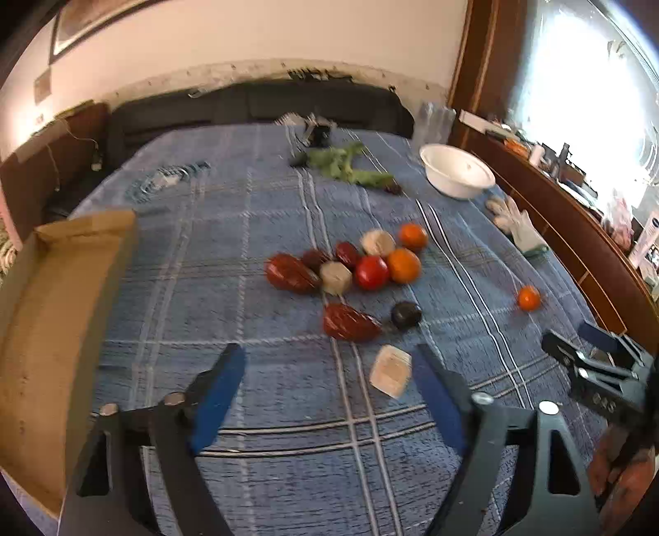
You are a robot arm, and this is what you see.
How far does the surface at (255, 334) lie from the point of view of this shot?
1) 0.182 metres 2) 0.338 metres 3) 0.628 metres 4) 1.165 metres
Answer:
1
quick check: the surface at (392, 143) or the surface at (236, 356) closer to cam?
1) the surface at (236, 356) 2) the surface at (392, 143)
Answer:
1
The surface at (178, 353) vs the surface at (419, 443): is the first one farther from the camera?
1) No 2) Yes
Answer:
2
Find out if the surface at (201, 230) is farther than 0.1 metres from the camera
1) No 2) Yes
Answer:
2
